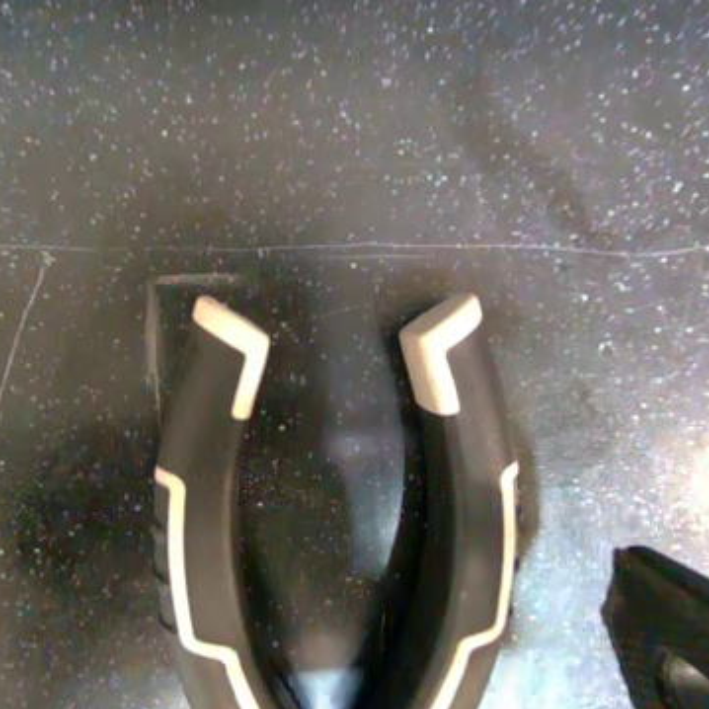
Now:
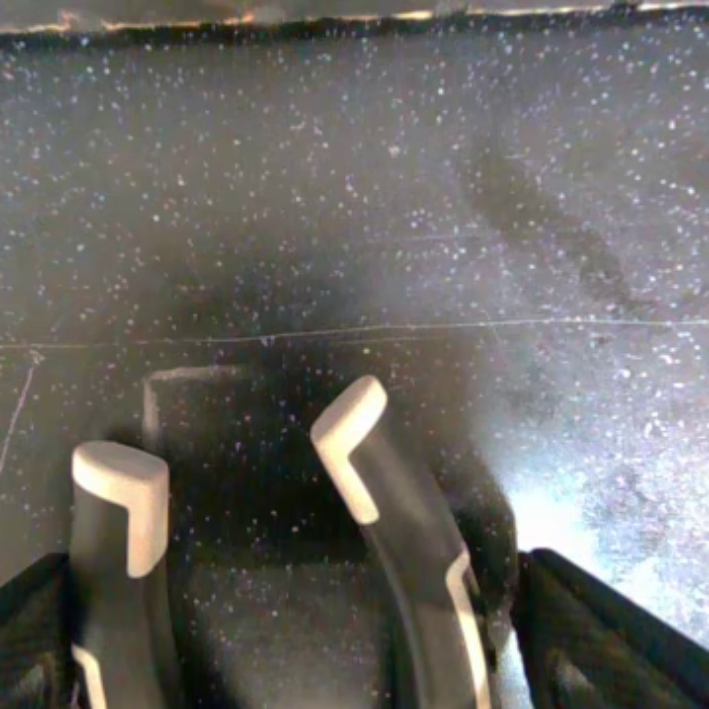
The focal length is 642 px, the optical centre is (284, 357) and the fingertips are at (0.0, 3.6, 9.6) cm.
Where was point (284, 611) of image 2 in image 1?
[269, 500]
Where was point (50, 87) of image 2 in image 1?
[68, 3]
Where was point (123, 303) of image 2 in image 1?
[131, 211]
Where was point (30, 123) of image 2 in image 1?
[48, 36]
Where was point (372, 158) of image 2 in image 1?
[365, 88]
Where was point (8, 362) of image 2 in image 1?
[20, 261]
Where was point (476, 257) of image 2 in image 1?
[456, 185]
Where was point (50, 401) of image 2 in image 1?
[59, 300]
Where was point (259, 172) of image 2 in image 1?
[261, 95]
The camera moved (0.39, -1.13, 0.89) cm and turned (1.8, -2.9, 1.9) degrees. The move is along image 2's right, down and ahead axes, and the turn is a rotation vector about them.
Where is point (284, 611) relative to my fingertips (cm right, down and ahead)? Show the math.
Match in image 1: (269, 500)
Lens distortion: small
Without the rotation = (269, 500) rotated by (-1.8, 2.9, -1.9) degrees = (307, 521)
Disparity in y = 521 − 611 = -90 px
Pixels from centre = 521 − 357 = 164 px
Depth = (focal length × move down − pixels from centre × move ahead) / disparity = (642 × (-1.13) − 164 × 0.89) / (-90) = (-725.46 − 145.96) / (-90) = -871.42 / (-90) = 9.7 cm
Right of the camera = (x − centre x) × depth / focal length = (284 − 284) × 9.7 / 642 = 0.0 cm
Down from the camera = (y − centre y) × depth / focal length = (611 − 357) × 9.7 / 642 = 3.8 cm
Offset = (right, down, depth) − fingertips = (0.0, 3.8, 9.7) − (0.0, 3.6, 9.6) = (0.0, 0.2, 0.1) cm
Is that point where the fingertips would close? yes
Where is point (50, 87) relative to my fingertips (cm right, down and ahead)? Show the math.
Match in image 1: (68, 3)
Lens distortion: small
Without the rotation = (68, 3) rotated by (-1.8, 2.9, -1.9) degrees = (96, 41)
Disparity in x = 96 − 50 = 46 px
Pixels from centre = 96 − 284 = -188 px
Depth = (focal length × move right − pixels from centre × move ahead) / disparity = (642 × 0.39 − (-188) × 0.89) / 46 = (250.38 − (-167.32)) / 46 = 417.7 / 46 = 9.1 cm
Right of the camera = (x − centre x) × depth / focal length = (50 − 284) × 9.1 / 642 = -3.3 cm
Down from the camera = (y − centre y) × depth / focal length = (87 − 357) × 9.1 / 642 = -3.8 cm
Offset = (right, down, depth) − fingertips = (-3.3, -3.8, 9.1) − (0.0, 3.6, 9.6) = (-3.3, -7.4, -0.5) cm
Is that point where the fingertips would close? no
